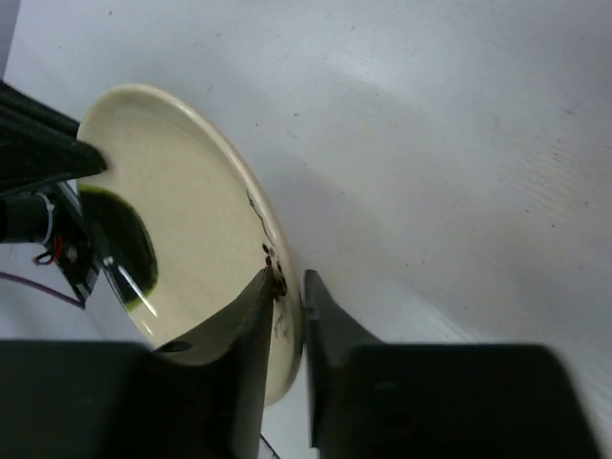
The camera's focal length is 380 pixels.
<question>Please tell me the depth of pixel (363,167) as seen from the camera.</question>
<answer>24.5 cm</answer>
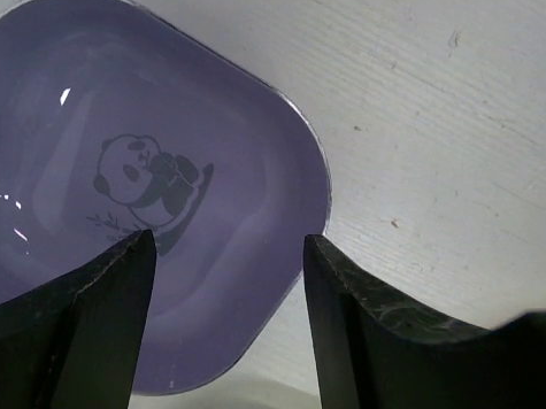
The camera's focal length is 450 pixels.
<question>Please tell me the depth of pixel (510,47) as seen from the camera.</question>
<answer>18.4 cm</answer>
